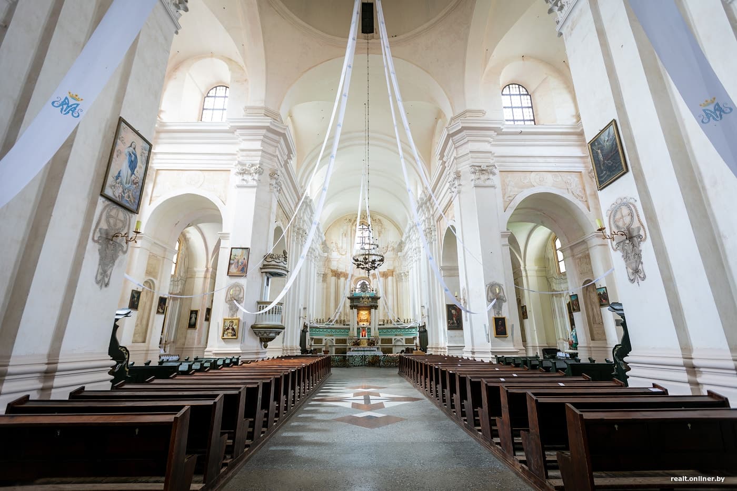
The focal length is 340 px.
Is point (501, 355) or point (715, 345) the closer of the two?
point (715, 345)

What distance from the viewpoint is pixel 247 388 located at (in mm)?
3230

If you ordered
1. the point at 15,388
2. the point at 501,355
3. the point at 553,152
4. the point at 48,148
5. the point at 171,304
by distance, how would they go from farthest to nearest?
1. the point at 171,304
2. the point at 553,152
3. the point at 501,355
4. the point at 15,388
5. the point at 48,148

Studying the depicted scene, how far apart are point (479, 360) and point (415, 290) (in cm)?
1060

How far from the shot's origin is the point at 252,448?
3.02 m

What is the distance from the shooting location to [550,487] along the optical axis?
81.3 inches

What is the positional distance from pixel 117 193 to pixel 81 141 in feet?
1.96

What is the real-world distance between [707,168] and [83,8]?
6015 mm

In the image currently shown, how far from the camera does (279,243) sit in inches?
487

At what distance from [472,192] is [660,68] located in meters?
6.28

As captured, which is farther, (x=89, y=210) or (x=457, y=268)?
(x=457, y=268)

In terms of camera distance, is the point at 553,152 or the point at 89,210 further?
the point at 553,152

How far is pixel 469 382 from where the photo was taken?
379 cm

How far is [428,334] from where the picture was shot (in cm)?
1507

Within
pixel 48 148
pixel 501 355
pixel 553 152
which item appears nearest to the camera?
pixel 48 148

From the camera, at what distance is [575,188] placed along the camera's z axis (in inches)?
400

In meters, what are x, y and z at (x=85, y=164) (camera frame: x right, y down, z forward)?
(-2.69, -0.77, 3.19)

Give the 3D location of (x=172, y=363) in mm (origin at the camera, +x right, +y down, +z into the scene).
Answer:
(-4305, 2596, 7387)

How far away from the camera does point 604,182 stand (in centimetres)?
407

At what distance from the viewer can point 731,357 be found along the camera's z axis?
2.66m

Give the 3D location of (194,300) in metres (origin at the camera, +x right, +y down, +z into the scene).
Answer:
(-7.47, 2.35, 14.41)

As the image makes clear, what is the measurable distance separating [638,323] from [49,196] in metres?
5.78

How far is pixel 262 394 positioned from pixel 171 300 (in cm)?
1356
